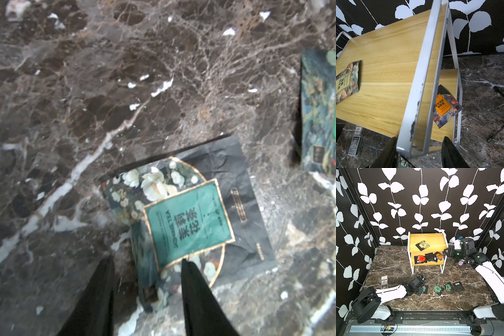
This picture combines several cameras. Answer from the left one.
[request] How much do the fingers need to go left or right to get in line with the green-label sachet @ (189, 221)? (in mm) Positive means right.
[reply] +20
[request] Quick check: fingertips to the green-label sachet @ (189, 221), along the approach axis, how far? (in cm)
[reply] 2.5
